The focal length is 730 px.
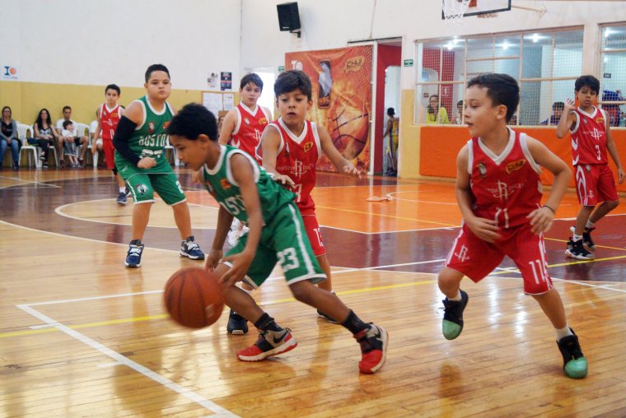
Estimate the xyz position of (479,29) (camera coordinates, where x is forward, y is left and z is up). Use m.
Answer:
(15.89, -3.65, 3.94)

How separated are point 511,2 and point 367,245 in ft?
30.1

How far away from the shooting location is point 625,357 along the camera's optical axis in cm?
386

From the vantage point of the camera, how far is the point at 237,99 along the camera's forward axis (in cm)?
2272

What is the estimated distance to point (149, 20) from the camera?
20656mm

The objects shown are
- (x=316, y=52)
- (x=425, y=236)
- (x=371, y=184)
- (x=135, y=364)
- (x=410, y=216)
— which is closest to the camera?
(x=135, y=364)

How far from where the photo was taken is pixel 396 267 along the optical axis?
644cm

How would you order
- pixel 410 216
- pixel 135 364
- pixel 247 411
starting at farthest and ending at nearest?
pixel 410 216
pixel 135 364
pixel 247 411

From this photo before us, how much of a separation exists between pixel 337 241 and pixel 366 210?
3.07m

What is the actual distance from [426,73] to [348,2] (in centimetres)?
300

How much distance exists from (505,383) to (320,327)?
1.35 metres

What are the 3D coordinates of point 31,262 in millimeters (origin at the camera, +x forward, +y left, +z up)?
(6363, 2467, -473)

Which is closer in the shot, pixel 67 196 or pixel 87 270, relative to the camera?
pixel 87 270

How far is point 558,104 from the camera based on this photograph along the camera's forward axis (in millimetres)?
14602

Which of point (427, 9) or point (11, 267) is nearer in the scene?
point (11, 267)

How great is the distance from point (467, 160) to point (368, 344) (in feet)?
3.56

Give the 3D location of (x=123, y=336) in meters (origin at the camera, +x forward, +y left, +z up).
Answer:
(4.13, 1.08, -0.72)

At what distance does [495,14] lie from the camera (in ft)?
51.0

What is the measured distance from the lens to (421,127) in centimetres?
1747

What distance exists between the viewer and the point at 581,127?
729 centimetres

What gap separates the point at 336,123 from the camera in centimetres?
1970

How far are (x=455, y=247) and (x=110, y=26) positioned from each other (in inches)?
714

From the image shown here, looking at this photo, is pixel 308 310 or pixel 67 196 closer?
pixel 308 310
